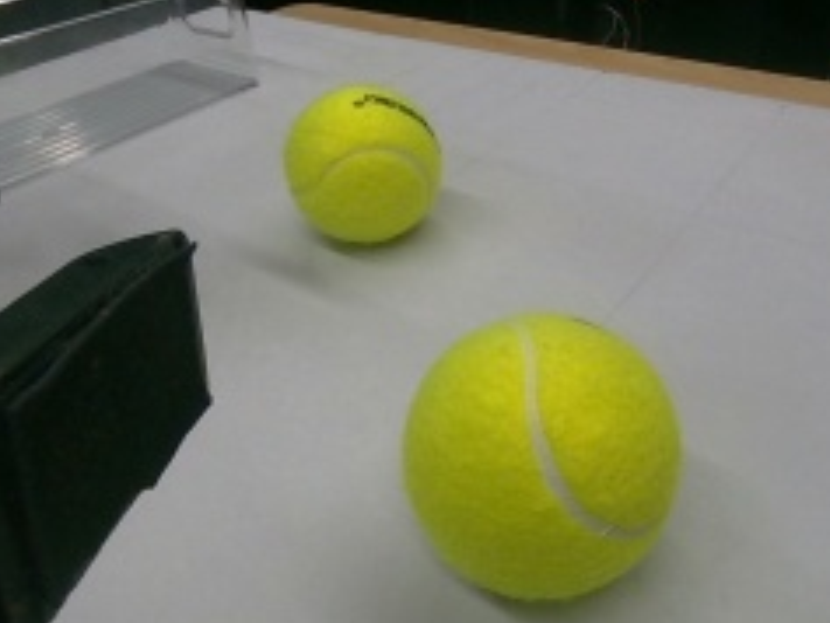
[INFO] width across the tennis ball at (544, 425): 61 millimeters
